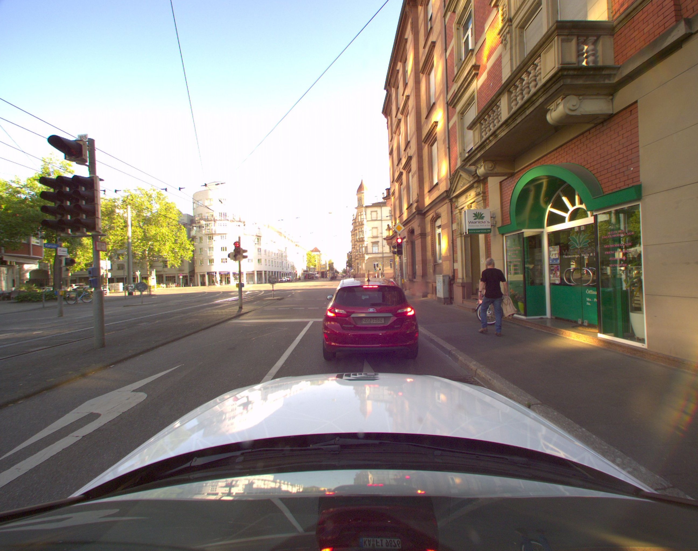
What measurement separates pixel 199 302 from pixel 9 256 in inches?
886

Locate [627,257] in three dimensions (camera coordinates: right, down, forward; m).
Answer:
(4.79, -0.28, 4.57)

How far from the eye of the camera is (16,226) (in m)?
20.1

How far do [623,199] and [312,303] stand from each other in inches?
494

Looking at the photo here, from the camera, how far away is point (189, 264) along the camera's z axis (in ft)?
229

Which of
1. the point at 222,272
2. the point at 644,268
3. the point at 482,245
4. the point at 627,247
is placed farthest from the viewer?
the point at 222,272

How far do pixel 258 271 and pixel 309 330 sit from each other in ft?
228

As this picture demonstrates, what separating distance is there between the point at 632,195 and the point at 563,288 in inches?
109

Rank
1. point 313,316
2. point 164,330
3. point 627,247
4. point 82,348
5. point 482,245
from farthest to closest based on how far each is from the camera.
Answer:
point 313,316, point 482,245, point 164,330, point 82,348, point 627,247

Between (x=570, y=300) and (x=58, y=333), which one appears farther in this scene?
(x=58, y=333)

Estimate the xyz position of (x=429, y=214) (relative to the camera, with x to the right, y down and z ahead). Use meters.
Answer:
(3.98, -3.11, 13.77)

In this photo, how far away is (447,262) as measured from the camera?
11630 mm

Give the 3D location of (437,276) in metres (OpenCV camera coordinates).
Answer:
(3.76, 0.11, 11.71)

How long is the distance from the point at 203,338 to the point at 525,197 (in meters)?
8.62

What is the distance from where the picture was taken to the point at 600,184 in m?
4.59

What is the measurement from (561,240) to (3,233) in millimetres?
35643

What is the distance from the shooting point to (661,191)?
3.67 meters

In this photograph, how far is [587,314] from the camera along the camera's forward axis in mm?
5641

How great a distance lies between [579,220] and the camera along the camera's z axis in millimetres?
5655

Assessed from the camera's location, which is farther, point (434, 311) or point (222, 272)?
point (222, 272)

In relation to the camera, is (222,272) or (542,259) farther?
(222,272)

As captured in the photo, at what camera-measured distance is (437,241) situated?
13.6 metres

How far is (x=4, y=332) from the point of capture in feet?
25.5
